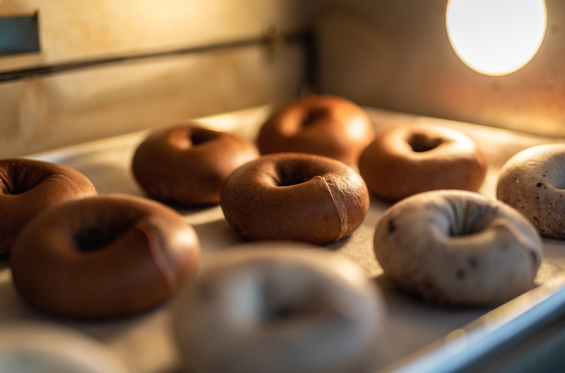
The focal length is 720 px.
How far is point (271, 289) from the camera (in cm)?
37.1
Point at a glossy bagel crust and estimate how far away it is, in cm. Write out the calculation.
Pixel: (104, 257)
Opposite edges: (13, 269), (197, 245)
Size in the image = sqrt((197 - 13)**2 + (269 - 245)**2) = 186 px
Physical size ~ 10.9 cm
Depth = focal length * physical size / size in the image = 720 * 10.9 / 186 = 42.2 cm
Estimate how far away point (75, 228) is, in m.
0.434
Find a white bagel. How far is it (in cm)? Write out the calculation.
Pixel: (457, 248)
Opposite edges: (375, 234), (540, 261)
Size in the image = sqrt((540 - 375)**2 + (261 - 234)**2) = 167 px
Physical size ~ 9.7 cm
Depth = focal length * physical size / size in the image = 720 * 9.7 / 167 = 41.8 cm
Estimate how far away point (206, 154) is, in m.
0.587
